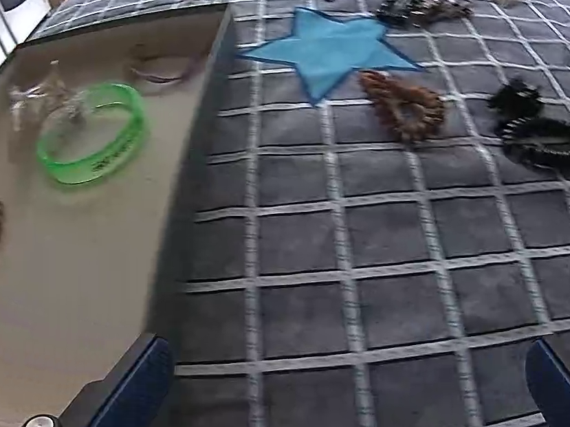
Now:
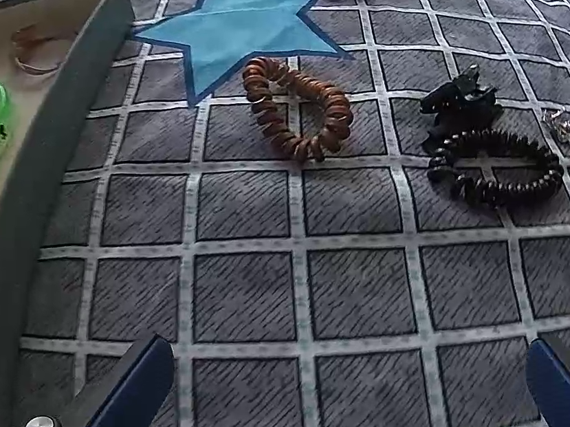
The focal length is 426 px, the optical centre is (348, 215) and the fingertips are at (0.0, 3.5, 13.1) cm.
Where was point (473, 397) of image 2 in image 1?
[560, 293]
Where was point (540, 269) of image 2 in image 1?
out of view
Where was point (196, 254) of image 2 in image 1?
[345, 206]
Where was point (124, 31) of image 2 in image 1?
[232, 51]
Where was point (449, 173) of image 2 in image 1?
[516, 146]
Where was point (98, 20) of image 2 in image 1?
[224, 38]
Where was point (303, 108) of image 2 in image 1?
[403, 106]
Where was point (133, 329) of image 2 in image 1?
[299, 264]
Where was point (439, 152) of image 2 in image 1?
[507, 132]
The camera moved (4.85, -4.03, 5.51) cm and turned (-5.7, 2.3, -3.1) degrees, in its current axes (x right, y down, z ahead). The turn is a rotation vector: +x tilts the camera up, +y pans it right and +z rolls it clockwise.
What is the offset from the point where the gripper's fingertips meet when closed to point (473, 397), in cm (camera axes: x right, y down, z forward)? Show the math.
Same point in image 1: (560, 293)
Lens distortion: large, but it mostly cancels out here
Corrected for the turn = (560, 293) rotated by (5.7, -2.3, 3.1) degrees = (533, 259)
Shift in y = 259 - 397 = -138 px
Pixels from centre = 259 - 215 = 44 px
Depth = (focal length * move down - pixels from centre * move ahead) / shift = (426 * (-4.03) - 44 * 5.51) / (-138) = (-1716.78 - 242.44) / (-138) = -1959.22 / (-138) = 14.2 cm
Right of the camera ≈ 4.6 cm
Down from the camera ≈ 6.7 cm
Offset = (right, down, depth) - fingertips = (4.6, 6.7, 14.2) - (0.0, 3.5, 13.1) = (4.6, 3.2, 1.1) cm
Between the fingers? no
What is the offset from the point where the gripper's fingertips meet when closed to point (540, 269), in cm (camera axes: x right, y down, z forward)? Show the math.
Same point in image 1: out of view, so can't triangulate
Depth ≈ 16.3 cm
Right of the camera ≈ 7.9 cm
Down from the camera ≈ 2.3 cm
Offset = (right, down, depth) - fingertips = (7.9, 2.3, 16.3) - (0.0, 3.5, 13.1) = (7.9, -1.2, 3.2) cm
Between the fingers? no
